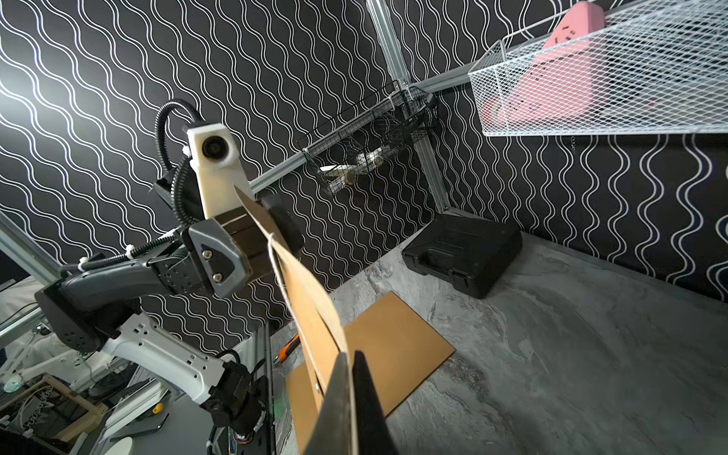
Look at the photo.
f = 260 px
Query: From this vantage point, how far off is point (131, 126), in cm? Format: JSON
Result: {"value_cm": 59.9}
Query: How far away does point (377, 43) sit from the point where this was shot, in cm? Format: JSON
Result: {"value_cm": 75.9}
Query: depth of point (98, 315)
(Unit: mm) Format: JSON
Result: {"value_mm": 402}
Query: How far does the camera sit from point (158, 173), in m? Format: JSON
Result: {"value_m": 0.639}
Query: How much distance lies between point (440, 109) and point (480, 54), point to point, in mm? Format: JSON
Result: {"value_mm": 198}
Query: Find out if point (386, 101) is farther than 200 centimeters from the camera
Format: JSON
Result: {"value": false}
